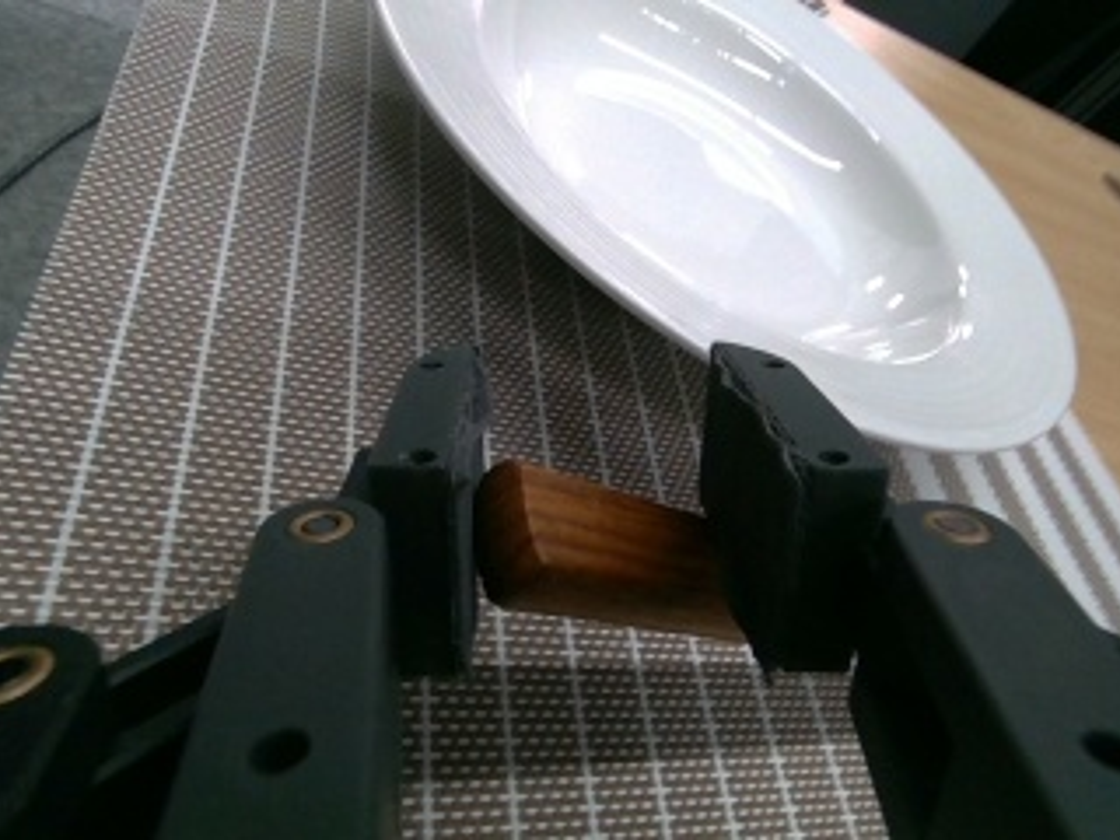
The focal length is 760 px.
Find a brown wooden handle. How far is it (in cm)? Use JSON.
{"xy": [600, 554], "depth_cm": 9.0}
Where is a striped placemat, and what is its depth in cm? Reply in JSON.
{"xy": [292, 246], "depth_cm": 14.9}
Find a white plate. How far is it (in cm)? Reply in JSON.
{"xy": [701, 145], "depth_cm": 23.9}
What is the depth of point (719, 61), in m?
0.256
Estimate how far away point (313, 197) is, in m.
0.159
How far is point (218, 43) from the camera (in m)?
0.174
